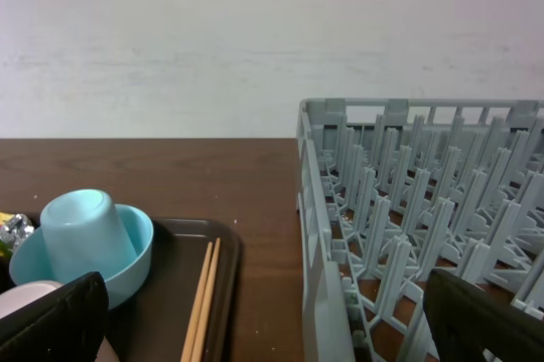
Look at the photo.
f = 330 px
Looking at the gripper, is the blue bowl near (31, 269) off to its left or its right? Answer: left
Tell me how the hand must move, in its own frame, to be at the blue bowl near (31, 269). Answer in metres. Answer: 0.20 metres to the left, 0.12 metres down and 0.15 metres forward
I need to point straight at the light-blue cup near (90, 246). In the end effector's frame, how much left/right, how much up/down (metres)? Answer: 0.14 metres to the left and 0.09 metres down
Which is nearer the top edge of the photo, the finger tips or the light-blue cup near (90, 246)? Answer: the light-blue cup near (90, 246)
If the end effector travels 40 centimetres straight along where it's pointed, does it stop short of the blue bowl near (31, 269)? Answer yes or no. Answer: no
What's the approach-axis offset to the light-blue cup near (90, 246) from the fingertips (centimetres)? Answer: approximately 15 centimetres
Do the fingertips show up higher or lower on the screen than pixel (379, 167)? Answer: lower
